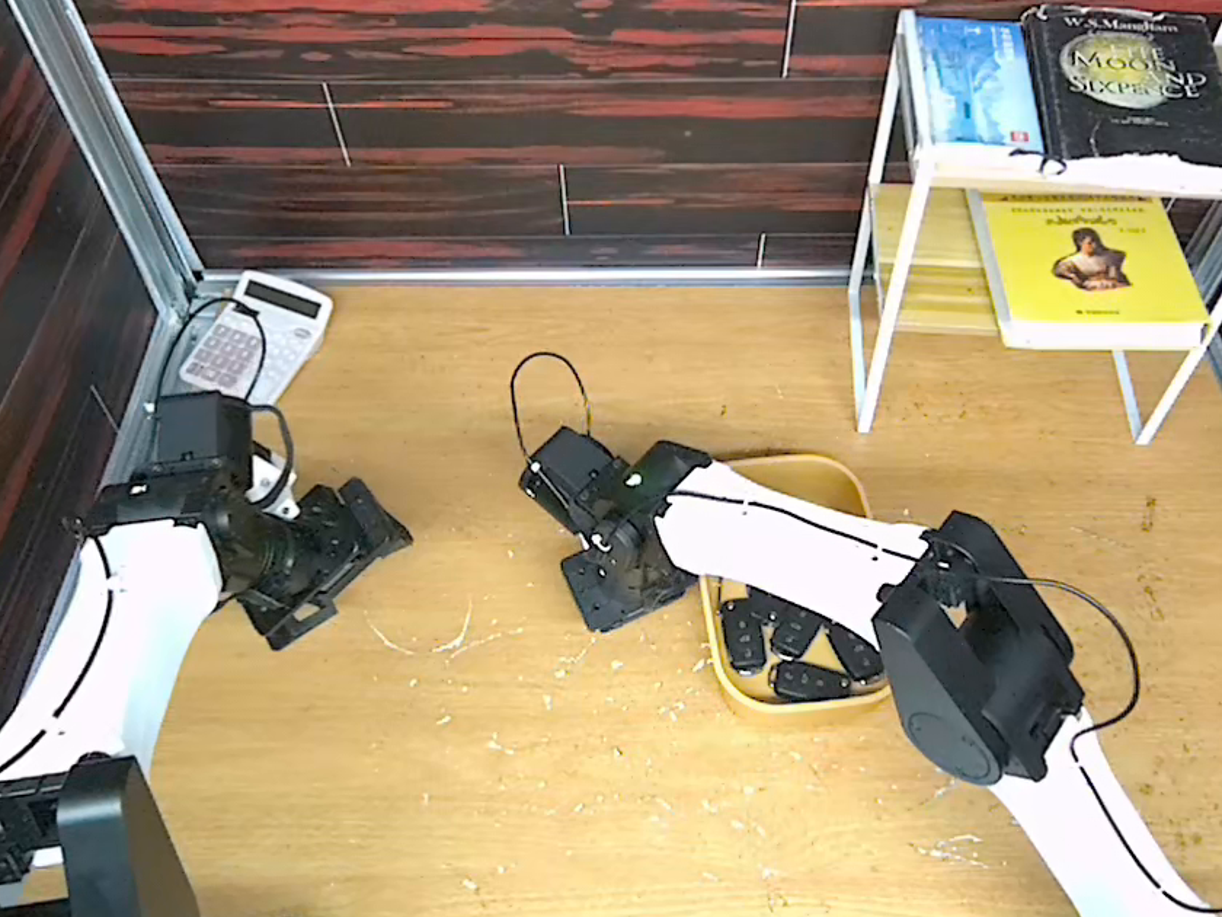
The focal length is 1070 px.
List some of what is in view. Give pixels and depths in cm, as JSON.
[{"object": "blue white book", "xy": [976, 92], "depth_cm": 89.1}, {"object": "white wire shelf rack", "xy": [1096, 187], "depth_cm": 83.4}, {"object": "black hardcover book", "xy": [1106, 82], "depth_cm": 89.0}, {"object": "yellow paperback book", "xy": [1064, 270], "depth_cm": 97.2}]
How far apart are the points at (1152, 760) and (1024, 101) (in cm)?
55.8
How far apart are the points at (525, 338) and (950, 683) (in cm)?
71.9
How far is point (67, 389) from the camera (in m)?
1.035
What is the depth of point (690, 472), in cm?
72.2
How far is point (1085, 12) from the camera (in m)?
0.947
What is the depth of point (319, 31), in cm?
100.2
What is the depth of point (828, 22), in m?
0.991
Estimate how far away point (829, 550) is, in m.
0.619
